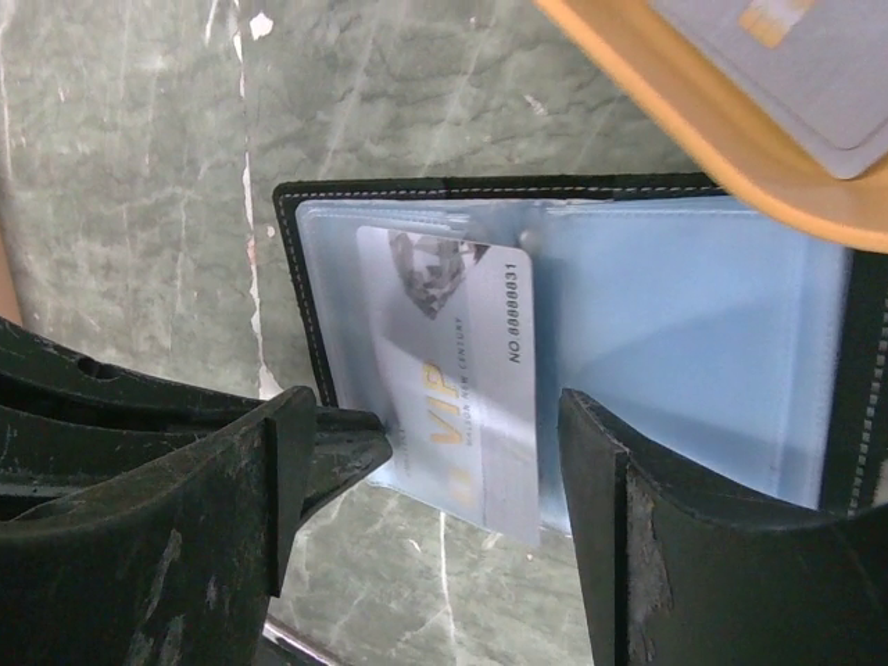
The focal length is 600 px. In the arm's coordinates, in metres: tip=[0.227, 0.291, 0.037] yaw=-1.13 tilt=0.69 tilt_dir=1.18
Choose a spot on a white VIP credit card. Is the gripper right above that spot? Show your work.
White VIP credit card: at (446, 285)
Spot straight below the gripper: (464, 382)
Gap right in the picture ≈ -0.004 m
Gap up in the picture ≈ 0.026 m
Picture right, in the arm's axes = (cos(yaw), sin(yaw)) = (cos(-1.13), sin(-1.13)) = (0.427, -0.904)
Picture up, in the arm's axes = (-sin(yaw), cos(yaw)) = (0.904, 0.427)
Move = gap right × picture right + gap up × picture up = -0.004 × (0.427, -0.904) + 0.026 × (0.904, 0.427) = (0.022, 0.015) m
Goal = tip + move = (0.227, 0.291) + (0.022, 0.015) = (0.249, 0.306) m
Length of the move = √(0.022² + 0.015²) = 0.027 m
Lined up (within 0.02 m)? 0.027 ≥ 0.02, so no
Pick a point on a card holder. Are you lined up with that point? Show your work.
Card holder: at (691, 297)
Spot straight below the gripper: (464, 382)
Gap right in the picture ≈ 0.054 m
Gap up in the picture ≈ 0.030 m
Picture right, in the arm's axes = (cos(yaw), sin(yaw)) = (cos(-1.13), sin(-1.13)) = (0.427, -0.904)
Picture up, in the arm's axes = (-sin(yaw), cos(yaw)) = (0.904, 0.427)
Move = gap right × picture right + gap up × picture up = 0.054 × (0.427, -0.904) + 0.030 × (0.904, 0.427) = (0.050, -0.036) m
Goal = tip + move = (0.227, 0.291) + (0.050, -0.036) = (0.277, 0.255) m
Length of the move = √(0.050² + (-0.036)²) = 0.062 m
Lined up (within 0.02 m)? 0.062 ≥ 0.02, so no
